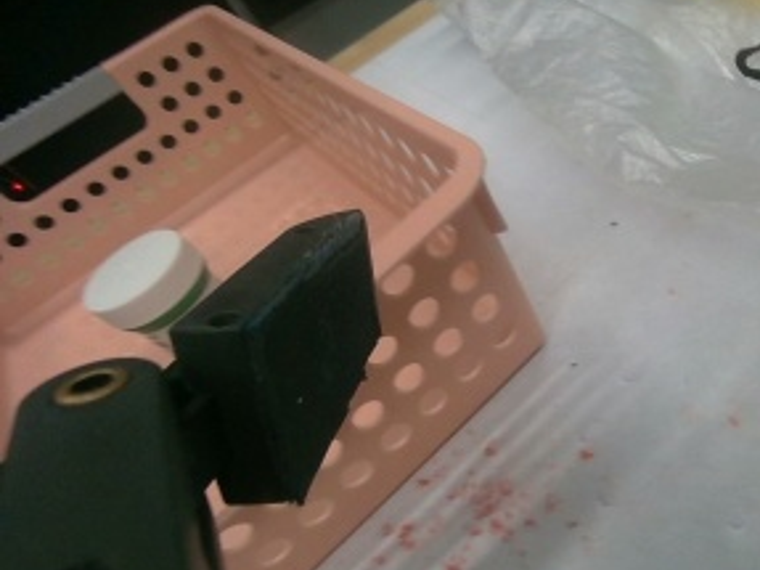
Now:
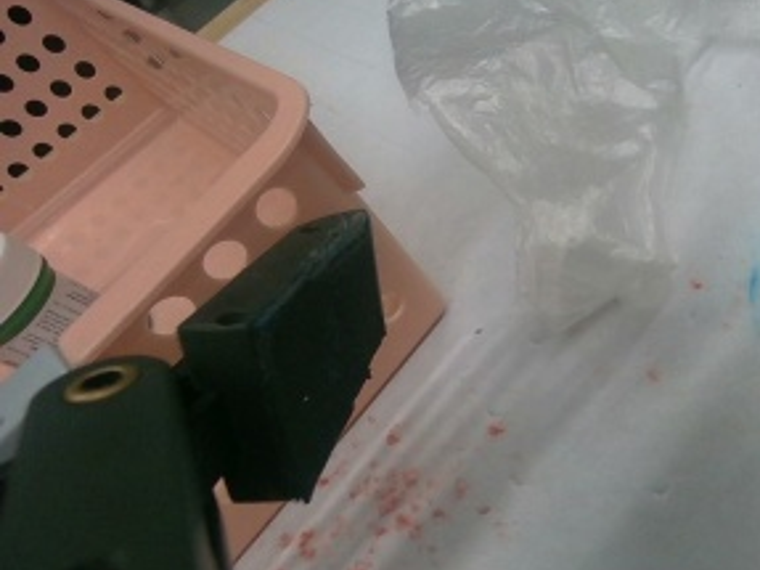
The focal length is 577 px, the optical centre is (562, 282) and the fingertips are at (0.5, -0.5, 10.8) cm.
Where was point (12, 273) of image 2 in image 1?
[179, 272]
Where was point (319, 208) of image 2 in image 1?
[469, 248]
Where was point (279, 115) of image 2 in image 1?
[459, 171]
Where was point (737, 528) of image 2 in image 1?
out of view
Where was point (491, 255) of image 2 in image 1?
[588, 298]
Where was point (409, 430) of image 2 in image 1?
[505, 446]
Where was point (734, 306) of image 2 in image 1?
out of view
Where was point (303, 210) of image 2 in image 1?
[457, 250]
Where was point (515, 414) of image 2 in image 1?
[604, 442]
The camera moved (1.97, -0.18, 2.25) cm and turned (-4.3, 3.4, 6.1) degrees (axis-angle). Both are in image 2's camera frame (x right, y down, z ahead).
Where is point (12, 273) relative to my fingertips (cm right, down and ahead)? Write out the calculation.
Match in image 1: (179, 272)
Lens distortion: small
Corrected for the turn = (179, 272) rotated by (4.3, -3.4, -6.1) degrees = (126, 272)
Disparity in x = 126 - 12 = 114 px
Pixels from centre = 126 - 562 = -436 px
Depth = (focal length * move right - pixels from centre * move ahead) / disparity = (577 * 1.97 - (-436) * 2.25) / 114 = (1136.69 - (-981)) / 114 = 2117.69 / 114 = 18.6 cm
Right of the camera: about -17.9 cm
Down from the camera: about -0.3 cm
Offset = (right, down, depth) - fingertips = (-17.9, -0.3, 18.6) - (0.5, -0.5, 10.8) = (-18.4, 0.2, 7.8) cm
Between the fingers? no
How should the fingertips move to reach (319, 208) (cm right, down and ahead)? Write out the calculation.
Match in image 1: (469, 248)
Lens distortion: small
Corrected for the turn = (469, 248) rotated by (4.3, -3.4, -6.1) degrees = (427, 216)
Disparity in x = 427 - 319 = 108 px
Pixels from centre = 427 - 562 = -135 px
Depth = (focal length * move right - pixels from centre * move ahead) / disparity = (577 * 1.97 - (-135) * 2.25) / 108 = (1136.69 - (-303.75)) / 108 = 1440.44 / 108 = 13.3 cm
Right of the camera = (x - centre x) * depth / focal length = (319 - 562) * 13.3 / 577 = -5.6 cm
Down from the camera = (y - centre y) * depth / focal length = (208 - 282) * 13.3 / 577 = -1.7 cm
Offset = (right, down, depth) - fingertips = (-5.6, -1.7, 13.3) - (0.5, -0.5, 10.8) = (-6.1, -1.2, 2.5) cm
Between the fingers? no
